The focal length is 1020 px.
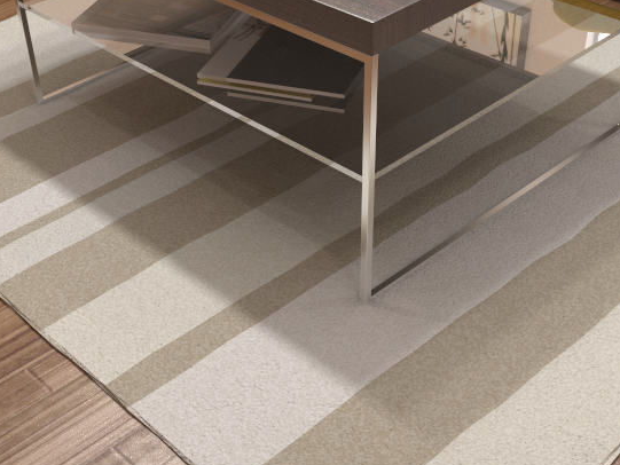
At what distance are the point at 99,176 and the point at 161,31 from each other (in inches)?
13.6

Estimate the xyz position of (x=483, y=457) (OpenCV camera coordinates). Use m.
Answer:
(0.26, 0.35, 1.57)

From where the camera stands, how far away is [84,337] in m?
1.80

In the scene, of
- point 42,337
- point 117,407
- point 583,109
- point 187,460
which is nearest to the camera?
point 187,460

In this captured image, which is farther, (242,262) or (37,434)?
(242,262)

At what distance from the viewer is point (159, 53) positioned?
6.96 ft

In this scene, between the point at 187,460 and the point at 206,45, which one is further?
the point at 206,45

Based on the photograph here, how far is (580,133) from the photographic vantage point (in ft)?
7.64

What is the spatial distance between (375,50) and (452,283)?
534 millimetres

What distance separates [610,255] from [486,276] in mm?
247

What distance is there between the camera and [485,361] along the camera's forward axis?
175 centimetres

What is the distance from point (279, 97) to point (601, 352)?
746 millimetres

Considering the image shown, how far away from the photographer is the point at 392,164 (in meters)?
1.76

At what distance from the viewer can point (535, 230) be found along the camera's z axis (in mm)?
2047

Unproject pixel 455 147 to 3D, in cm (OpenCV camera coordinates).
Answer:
(32, -19, 230)

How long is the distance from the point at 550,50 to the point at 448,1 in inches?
19.6

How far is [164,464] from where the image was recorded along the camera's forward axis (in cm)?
157

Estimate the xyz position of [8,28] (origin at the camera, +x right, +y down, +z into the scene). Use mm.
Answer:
(-857, -582, 2865)

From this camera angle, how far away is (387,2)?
5.23 ft

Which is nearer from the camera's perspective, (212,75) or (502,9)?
(212,75)

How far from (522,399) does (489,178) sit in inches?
25.3

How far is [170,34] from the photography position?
2.15 metres

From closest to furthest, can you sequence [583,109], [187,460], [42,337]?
[187,460] → [42,337] → [583,109]
